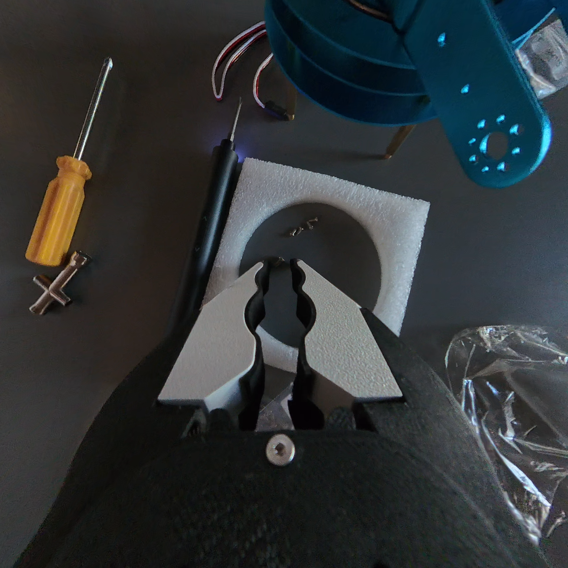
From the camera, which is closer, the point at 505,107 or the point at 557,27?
the point at 505,107

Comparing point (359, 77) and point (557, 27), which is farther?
point (557, 27)

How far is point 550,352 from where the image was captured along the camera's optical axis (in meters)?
0.136

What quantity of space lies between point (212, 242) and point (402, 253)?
0.114 metres

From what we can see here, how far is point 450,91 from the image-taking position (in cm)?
7.5

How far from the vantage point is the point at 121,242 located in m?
0.159

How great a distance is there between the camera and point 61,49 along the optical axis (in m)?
0.169

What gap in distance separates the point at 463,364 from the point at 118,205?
244mm

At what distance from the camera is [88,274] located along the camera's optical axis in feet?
0.516

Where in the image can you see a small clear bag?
(276, 405)

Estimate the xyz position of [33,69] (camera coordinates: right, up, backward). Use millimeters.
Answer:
(-177, 152, -169)

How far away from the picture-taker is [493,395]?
145 millimetres

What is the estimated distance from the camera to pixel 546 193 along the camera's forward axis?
0.156 meters

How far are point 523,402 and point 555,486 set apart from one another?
0.159 feet

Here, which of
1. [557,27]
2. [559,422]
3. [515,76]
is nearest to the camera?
[515,76]

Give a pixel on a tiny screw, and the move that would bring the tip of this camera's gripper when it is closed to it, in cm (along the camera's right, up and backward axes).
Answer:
[278, 260], offset (-0.2, 0.2, -0.3)

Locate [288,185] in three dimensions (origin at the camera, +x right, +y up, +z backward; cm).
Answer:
(0.3, 6.1, -14.6)

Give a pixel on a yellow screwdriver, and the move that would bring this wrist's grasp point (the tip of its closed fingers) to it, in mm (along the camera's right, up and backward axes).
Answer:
[58, 215], offset (-136, 29, 7)

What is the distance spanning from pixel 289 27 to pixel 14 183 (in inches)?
7.89

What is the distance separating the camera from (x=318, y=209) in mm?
158

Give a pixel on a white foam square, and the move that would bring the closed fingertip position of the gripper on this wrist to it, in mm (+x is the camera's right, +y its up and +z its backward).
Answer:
(338, 196), offset (35, 40, 7)

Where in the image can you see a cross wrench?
(58, 289)
